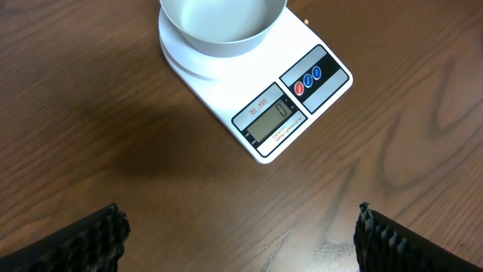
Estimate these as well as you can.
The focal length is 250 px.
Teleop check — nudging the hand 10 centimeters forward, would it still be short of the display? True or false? true
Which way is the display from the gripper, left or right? right
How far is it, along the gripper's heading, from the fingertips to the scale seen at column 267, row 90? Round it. 19 centimeters
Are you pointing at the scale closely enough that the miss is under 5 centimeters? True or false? true
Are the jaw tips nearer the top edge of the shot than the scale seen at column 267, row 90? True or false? false
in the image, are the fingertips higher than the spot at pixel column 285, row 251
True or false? true
